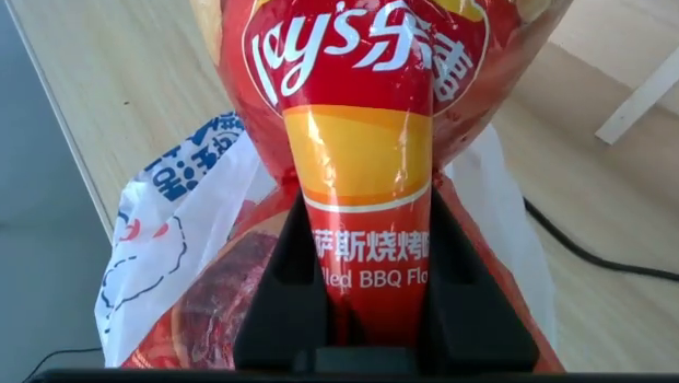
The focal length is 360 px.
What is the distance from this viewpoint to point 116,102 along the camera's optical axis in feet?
1.072

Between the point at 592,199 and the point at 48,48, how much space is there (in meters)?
0.554

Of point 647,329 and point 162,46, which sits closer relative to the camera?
point 647,329

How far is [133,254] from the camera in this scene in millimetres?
188

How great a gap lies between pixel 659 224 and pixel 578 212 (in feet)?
0.256

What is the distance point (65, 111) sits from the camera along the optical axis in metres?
0.314

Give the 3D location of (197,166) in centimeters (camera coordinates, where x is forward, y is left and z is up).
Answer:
(25.5, 10.2, 1.8)

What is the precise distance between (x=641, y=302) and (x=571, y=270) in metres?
0.055

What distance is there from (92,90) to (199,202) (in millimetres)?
216

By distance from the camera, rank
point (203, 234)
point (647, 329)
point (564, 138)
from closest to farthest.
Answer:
1. point (203, 234)
2. point (647, 329)
3. point (564, 138)

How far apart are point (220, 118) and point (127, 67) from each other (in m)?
0.158

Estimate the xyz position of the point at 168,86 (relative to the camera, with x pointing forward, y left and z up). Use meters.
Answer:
(0.347, 0.167, 0.102)

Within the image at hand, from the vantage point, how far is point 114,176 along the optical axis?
0.921 ft

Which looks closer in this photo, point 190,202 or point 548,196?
point 190,202

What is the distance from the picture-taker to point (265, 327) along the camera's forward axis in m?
0.066

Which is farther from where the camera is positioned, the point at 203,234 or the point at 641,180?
the point at 641,180

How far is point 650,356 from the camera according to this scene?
0.253m

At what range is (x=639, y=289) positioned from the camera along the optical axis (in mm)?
283

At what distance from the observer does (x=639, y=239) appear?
312 mm

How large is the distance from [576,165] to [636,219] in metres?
0.069

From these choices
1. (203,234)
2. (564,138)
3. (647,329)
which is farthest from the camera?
(564,138)

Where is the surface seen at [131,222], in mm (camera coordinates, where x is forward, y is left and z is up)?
(214, 125, -19)

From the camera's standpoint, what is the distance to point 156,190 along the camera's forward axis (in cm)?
23.7
